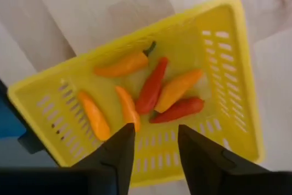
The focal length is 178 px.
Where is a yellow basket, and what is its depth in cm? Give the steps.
Location: (223, 65)
Edge pixels: (30, 126), (253, 77)
Size in pixels = sqrt((253 - 30)**2 + (126 - 77)**2) = 228 px
True size ~ 15.0 cm
Depth = focal length * true size / size in pixels = 178 * 15.0 / 228 = 11.7 cm
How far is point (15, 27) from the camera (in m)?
0.159
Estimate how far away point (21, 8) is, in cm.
15.1
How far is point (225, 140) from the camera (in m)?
0.147
